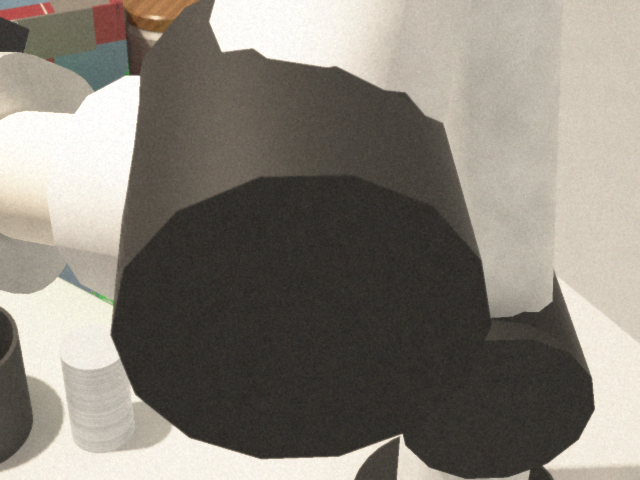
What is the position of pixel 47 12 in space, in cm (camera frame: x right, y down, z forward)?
(-20.9, -17.5, 94.4)

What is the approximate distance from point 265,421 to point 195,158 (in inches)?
3.14

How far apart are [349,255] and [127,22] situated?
0.780 meters

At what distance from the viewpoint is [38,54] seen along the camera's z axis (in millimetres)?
957

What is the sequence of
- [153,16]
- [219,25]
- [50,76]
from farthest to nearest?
[153,16] > [50,76] > [219,25]

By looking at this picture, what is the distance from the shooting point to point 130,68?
1.063 m

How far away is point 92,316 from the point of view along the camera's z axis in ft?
3.035

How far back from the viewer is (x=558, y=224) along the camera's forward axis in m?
2.375

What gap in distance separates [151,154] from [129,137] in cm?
3.1

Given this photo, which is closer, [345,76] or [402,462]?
[345,76]

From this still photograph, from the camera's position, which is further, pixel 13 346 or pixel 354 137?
pixel 13 346

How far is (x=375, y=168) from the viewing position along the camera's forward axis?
0.992ft

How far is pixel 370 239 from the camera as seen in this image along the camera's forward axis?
307 millimetres

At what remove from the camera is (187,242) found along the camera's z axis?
303 mm

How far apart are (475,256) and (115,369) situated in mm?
502

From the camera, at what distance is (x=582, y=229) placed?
2364 mm

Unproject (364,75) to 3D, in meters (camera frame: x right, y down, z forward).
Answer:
(0.012, -0.045, 0.339)

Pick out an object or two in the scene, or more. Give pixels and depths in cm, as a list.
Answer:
- cylinder [96, 390]: 78.1 cm
